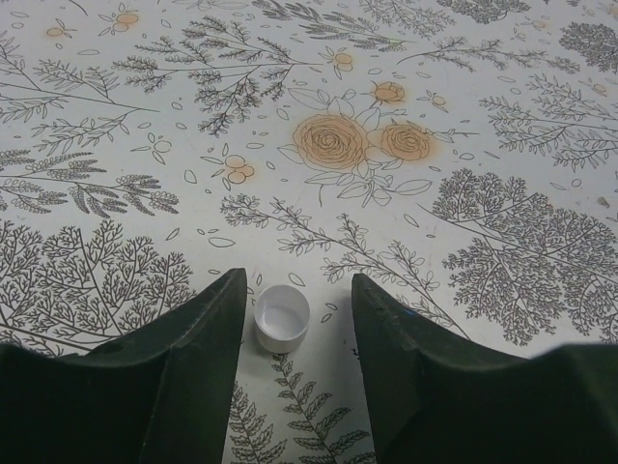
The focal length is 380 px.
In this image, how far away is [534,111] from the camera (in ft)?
0.745

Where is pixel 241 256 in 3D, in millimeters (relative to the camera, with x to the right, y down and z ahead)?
(-25, 9, 160)

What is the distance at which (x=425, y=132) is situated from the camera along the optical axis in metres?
0.208

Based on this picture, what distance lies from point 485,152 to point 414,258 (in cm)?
8.4

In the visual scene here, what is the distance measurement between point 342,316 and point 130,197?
10.7 cm

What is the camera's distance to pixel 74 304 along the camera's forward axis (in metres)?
0.143

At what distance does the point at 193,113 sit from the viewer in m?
0.199

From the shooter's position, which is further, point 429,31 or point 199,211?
point 429,31

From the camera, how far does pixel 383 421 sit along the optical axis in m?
0.093

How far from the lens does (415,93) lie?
8.85 inches

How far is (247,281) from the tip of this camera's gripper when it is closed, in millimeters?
21

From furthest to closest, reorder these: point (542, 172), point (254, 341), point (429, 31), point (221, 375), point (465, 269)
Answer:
point (429, 31), point (542, 172), point (465, 269), point (254, 341), point (221, 375)

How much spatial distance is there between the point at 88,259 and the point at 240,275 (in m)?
0.064

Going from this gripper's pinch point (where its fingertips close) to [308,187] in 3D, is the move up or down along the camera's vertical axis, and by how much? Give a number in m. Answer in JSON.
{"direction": "up", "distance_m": 0.041}

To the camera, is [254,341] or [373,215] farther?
[373,215]

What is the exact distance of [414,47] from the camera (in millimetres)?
249

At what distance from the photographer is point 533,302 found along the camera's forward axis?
16.1 cm

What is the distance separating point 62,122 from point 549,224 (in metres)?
0.248

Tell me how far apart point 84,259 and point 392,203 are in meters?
0.137

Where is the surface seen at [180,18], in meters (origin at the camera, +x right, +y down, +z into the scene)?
(-0.078, -0.140, 0.242)

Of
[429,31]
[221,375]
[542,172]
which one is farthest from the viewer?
[429,31]

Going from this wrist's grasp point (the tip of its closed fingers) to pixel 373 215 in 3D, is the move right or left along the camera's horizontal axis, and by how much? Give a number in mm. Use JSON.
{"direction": "right", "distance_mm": 35}

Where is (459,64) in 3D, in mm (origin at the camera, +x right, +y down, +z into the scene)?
(103, -111, 244)

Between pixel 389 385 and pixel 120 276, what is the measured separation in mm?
113

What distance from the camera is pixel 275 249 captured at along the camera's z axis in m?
0.163

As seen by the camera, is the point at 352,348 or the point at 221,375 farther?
the point at 352,348

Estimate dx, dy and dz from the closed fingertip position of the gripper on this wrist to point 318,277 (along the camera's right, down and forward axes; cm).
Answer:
(0.8, 0.0, 0.9)
